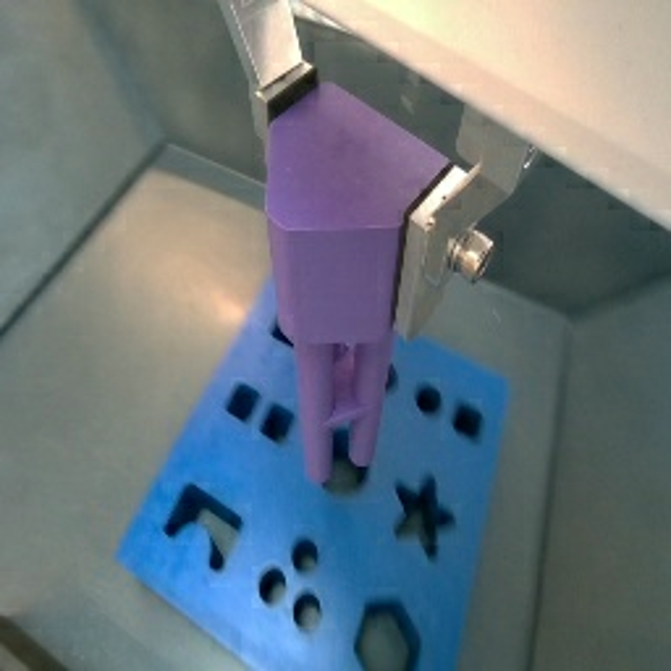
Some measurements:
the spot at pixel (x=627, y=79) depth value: 6.0 cm
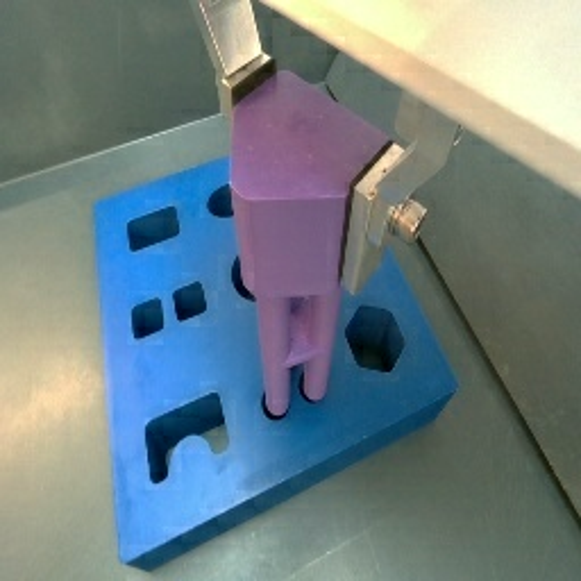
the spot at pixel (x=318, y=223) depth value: 11.1 cm
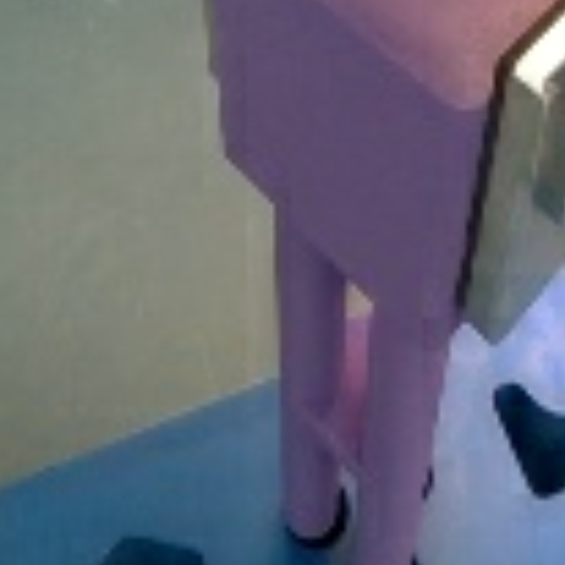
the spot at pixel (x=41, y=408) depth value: 32.1 cm
